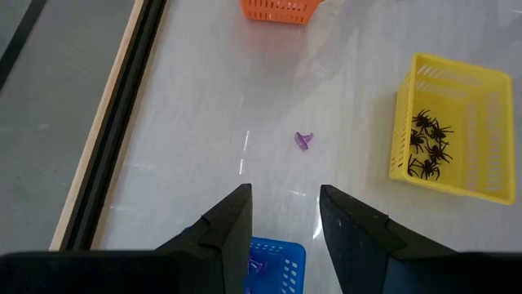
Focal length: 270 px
<question>Getting the yellow basket at (465, 92) to the blue basket at (280, 280) means moving it which way on screen, right or left?</question>
<answer>left</answer>
<question>quick one: in the image, would the yellow basket at (465, 92) go down or up to get to the blue basket at (280, 280)?</question>
<answer>down</answer>
